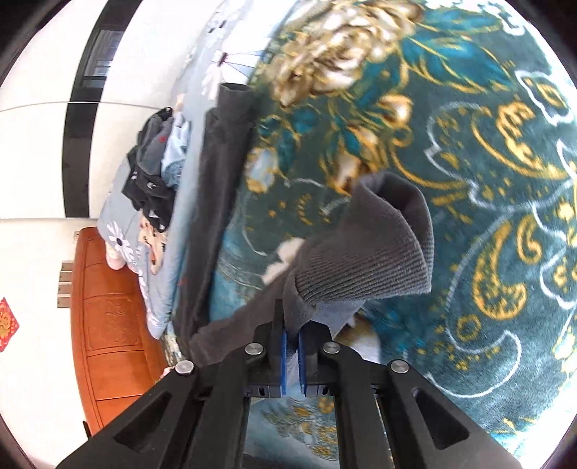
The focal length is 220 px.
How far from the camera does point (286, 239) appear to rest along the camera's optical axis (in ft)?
0.806

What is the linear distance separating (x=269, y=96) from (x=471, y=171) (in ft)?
0.924

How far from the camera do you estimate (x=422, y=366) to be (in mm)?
126

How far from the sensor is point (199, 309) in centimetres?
42.8

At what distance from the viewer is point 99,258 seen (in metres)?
1.144

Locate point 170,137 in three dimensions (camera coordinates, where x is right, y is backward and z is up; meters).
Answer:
(-0.278, -0.425, 0.264)

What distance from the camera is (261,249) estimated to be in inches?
11.17

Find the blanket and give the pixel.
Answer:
(486, 108)

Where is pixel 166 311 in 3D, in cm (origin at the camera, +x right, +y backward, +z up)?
(-46.9, -74.2, -24.5)

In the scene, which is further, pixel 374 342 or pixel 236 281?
pixel 236 281

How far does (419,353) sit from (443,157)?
141 mm

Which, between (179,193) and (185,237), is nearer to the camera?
(179,193)

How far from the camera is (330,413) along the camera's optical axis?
19.4cm

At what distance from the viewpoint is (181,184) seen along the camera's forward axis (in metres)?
0.463

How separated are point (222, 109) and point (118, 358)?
51.12 inches

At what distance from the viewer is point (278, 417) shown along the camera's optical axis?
0.887 feet

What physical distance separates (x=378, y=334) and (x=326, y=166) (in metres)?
0.156

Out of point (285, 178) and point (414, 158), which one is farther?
point (285, 178)
